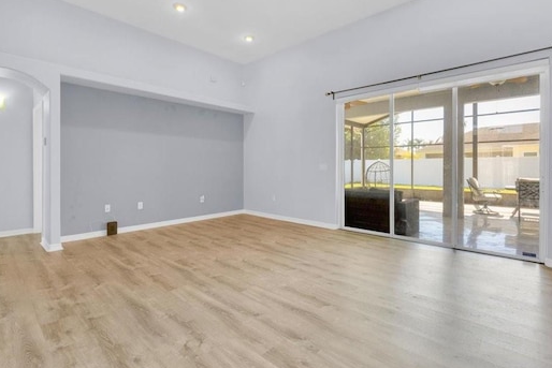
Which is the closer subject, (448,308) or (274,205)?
(448,308)

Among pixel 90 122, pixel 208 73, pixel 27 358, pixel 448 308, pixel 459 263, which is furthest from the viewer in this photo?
pixel 208 73

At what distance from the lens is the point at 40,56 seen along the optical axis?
3779mm

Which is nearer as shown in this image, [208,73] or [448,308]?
[448,308]

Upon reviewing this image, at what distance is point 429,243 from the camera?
174 inches

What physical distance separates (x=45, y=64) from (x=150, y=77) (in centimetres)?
156

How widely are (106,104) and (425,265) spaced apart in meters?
5.37

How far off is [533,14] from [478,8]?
0.60m

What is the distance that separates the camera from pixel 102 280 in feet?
9.74

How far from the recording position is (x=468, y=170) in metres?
4.12

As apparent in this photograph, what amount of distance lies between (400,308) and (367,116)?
345 cm

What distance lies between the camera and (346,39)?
5087 millimetres

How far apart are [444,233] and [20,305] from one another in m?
5.04

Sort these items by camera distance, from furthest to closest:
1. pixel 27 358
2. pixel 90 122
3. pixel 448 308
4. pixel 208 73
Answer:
1. pixel 208 73
2. pixel 90 122
3. pixel 448 308
4. pixel 27 358

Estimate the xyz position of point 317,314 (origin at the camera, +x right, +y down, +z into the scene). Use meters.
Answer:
(0.32, 1.04, 2.36)

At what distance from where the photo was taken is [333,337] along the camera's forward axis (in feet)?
6.74

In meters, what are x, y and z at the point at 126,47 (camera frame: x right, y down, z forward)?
(-2.54, -2.31, 4.64)

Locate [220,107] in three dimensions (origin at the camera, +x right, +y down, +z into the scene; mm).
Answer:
(-1226, -1680, 6169)

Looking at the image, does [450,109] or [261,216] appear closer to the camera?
[450,109]

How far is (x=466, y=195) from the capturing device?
13.7ft

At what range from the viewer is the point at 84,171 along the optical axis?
4556 mm

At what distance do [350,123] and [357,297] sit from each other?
3.40 metres

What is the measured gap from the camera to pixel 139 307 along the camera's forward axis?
2434mm
